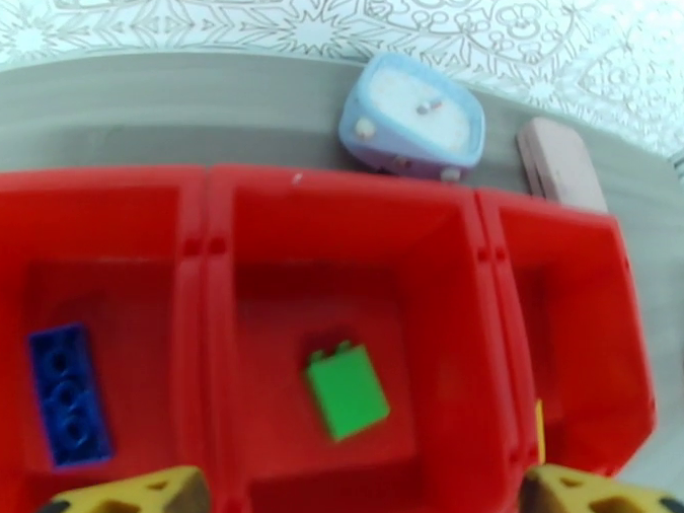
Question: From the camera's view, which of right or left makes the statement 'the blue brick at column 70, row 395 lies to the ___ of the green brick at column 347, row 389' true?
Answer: left

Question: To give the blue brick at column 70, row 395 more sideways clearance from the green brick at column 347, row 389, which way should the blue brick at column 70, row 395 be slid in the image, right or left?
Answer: left

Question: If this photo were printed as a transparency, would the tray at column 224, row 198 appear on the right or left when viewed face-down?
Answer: right

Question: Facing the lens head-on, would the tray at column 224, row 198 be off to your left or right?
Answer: right

